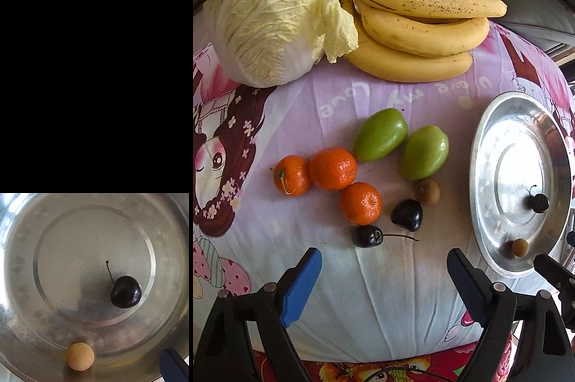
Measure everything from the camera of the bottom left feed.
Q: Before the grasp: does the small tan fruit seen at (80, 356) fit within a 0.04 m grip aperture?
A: Yes
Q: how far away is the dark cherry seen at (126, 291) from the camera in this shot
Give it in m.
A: About 0.154 m
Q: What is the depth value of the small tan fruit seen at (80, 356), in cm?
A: About 16.6 cm
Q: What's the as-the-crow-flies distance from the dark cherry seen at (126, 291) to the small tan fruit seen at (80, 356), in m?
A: About 0.069 m
